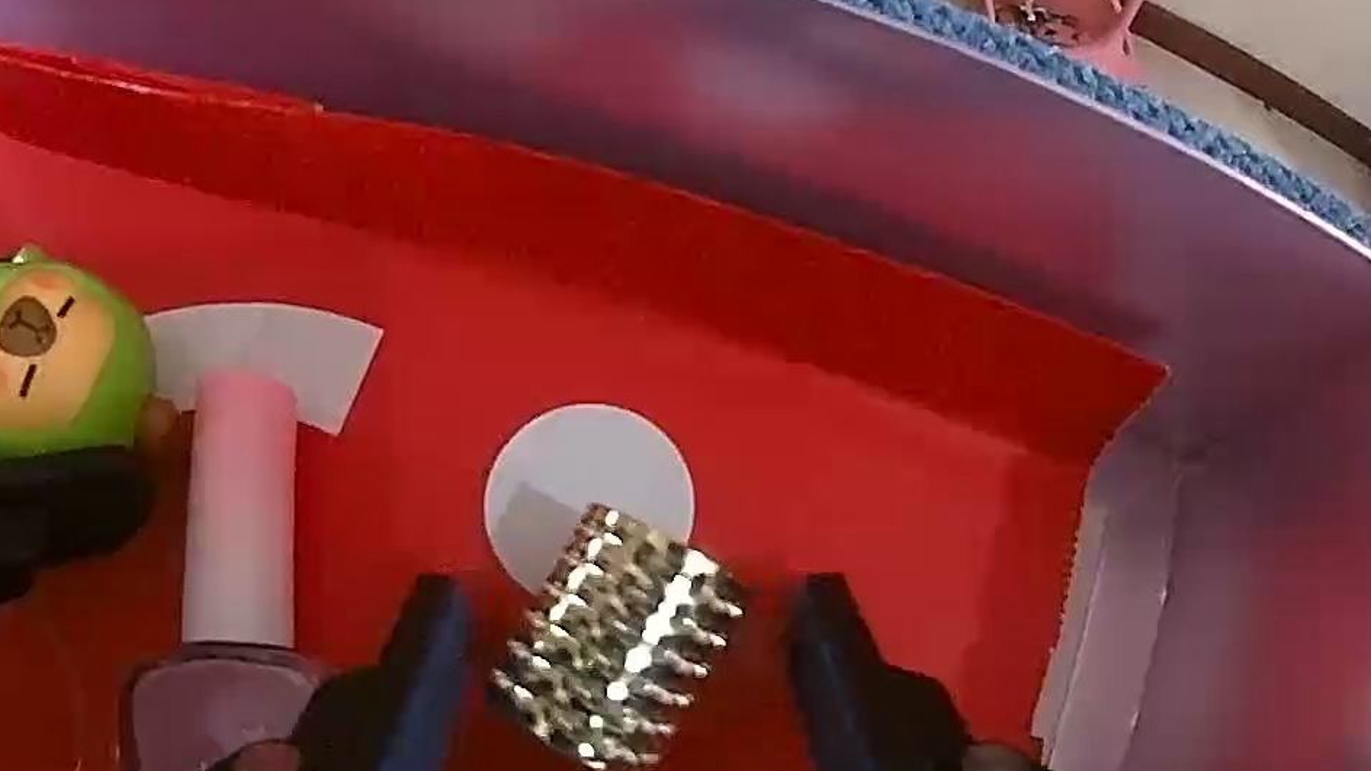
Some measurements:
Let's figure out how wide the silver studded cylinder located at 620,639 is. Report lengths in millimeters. 24 mm
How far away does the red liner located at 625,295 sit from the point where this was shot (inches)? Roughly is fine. 6 in
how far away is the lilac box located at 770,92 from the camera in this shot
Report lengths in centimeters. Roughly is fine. 11 cm
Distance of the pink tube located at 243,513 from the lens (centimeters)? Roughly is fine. 12 cm
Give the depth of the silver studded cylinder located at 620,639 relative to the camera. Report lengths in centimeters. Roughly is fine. 11 cm
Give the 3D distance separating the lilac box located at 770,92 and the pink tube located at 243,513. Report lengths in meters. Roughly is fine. 0.09 m
